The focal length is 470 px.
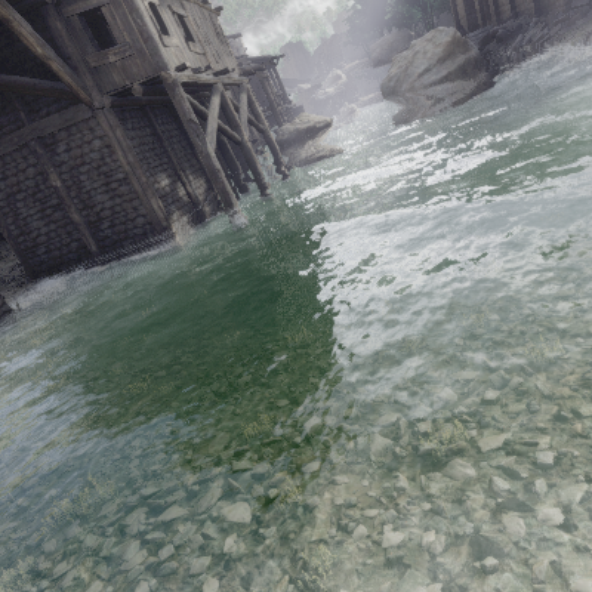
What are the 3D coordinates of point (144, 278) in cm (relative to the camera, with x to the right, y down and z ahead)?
(-395, -41, 1302)

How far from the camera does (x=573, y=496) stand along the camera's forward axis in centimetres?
290

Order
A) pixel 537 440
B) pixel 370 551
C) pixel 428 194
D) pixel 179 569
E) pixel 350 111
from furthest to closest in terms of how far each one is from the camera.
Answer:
1. pixel 350 111
2. pixel 428 194
3. pixel 179 569
4. pixel 537 440
5. pixel 370 551

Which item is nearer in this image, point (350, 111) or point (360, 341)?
point (360, 341)

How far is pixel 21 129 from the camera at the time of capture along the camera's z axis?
602 inches

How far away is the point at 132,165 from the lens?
50.0 feet

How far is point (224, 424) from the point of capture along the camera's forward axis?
210 inches

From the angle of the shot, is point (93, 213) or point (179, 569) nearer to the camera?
point (179, 569)

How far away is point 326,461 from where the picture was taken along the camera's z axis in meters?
4.14

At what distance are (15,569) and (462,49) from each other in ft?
100

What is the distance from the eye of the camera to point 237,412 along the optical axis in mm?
5461

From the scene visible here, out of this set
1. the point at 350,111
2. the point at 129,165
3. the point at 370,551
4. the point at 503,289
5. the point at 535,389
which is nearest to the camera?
the point at 370,551

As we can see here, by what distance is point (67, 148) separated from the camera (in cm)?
1538

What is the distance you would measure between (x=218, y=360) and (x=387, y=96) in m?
30.0

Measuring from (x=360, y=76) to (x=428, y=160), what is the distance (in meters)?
74.1

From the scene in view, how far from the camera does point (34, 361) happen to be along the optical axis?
9649 mm

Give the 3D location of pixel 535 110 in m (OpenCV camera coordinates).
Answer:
(7.69, -5.91, 14.81)

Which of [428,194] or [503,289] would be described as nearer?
[503,289]

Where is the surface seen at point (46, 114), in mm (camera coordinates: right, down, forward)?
(-7301, -5329, 15125)

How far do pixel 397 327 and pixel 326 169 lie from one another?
1566 cm

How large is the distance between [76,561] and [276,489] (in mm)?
1839

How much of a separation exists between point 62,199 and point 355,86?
67242 mm

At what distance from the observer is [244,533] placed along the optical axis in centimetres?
375
